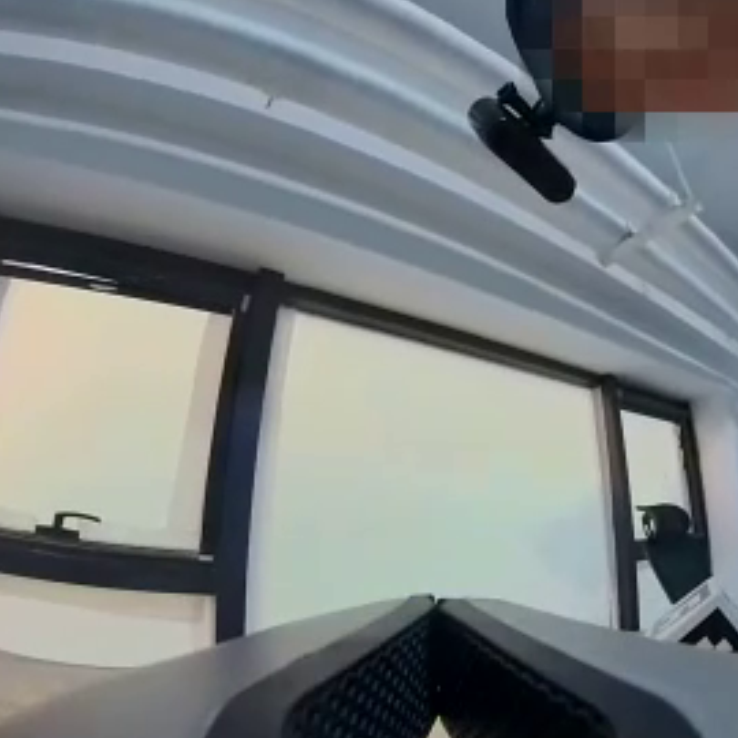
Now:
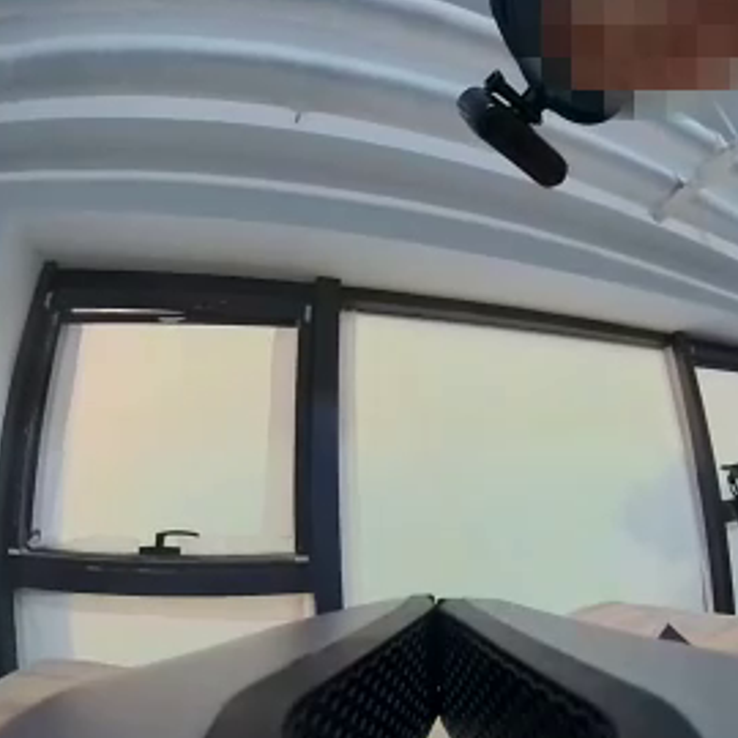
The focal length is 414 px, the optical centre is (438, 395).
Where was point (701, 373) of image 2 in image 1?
[625, 416]
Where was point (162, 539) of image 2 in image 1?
[61, 520]
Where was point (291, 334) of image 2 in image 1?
[224, 322]
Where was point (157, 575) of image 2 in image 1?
[51, 557]
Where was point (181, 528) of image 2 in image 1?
[83, 511]
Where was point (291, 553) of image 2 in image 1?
[195, 551]
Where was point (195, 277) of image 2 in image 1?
[136, 248]
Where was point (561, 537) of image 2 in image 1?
[475, 560]
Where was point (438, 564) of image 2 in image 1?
[349, 576]
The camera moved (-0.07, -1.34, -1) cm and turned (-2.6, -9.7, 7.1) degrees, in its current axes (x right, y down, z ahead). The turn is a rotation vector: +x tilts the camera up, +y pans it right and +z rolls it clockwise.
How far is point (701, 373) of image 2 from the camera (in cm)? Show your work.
Same point in image 1: (625, 416)
Lens distortion: too large to triangulate
Depth by eye ≈ 200.4 cm
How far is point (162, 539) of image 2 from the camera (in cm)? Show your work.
Same point in image 1: (61, 520)
Lens distortion: too large to triangulate
Depth by eye ≈ 101.0 cm
